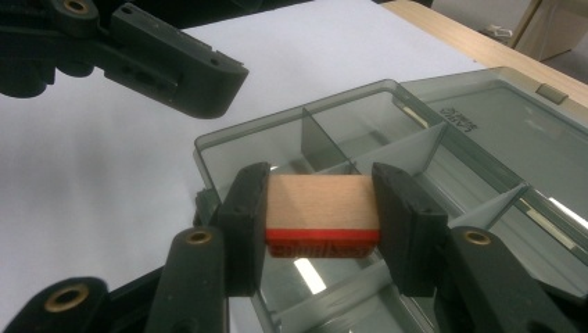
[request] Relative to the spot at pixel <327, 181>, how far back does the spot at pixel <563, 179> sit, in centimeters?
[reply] 10.2 centimetres.
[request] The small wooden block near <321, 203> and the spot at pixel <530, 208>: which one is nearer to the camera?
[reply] The small wooden block near <321, 203>.
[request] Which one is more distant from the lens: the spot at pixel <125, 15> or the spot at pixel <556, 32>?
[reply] The spot at pixel <556, 32>.
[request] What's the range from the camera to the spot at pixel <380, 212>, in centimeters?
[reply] 8.2 centimetres.
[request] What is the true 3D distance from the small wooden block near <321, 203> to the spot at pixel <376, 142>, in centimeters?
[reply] 14.0 centimetres.
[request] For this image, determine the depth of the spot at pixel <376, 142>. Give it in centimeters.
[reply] 21.3 centimetres.
